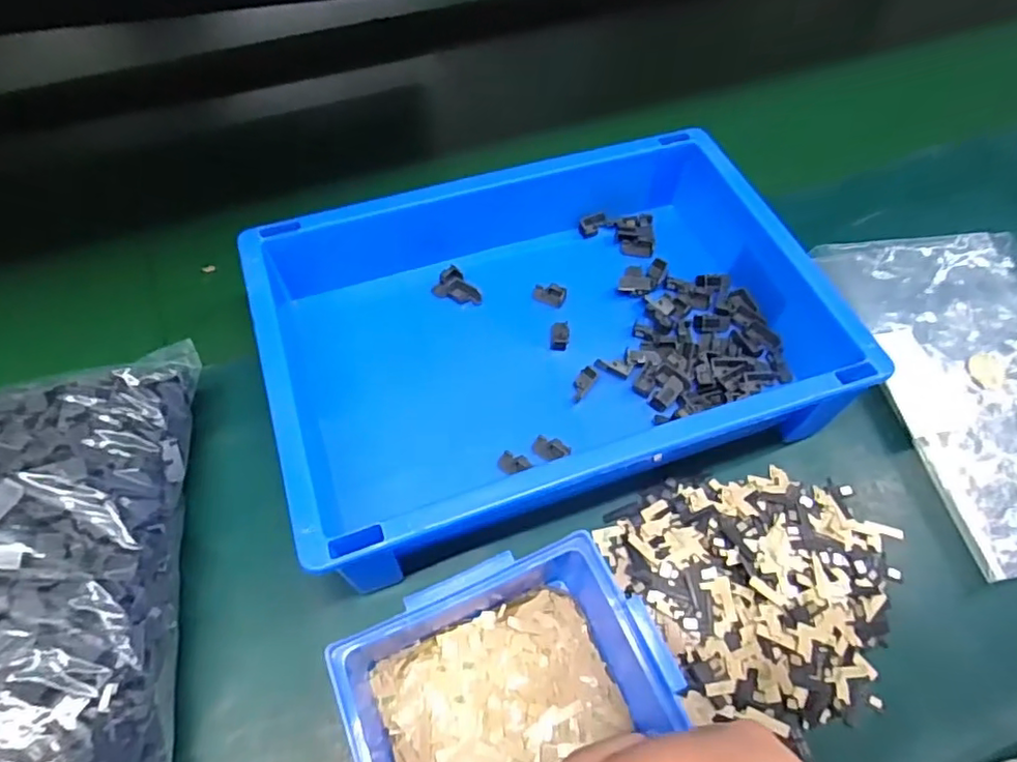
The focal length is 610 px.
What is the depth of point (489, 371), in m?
0.324
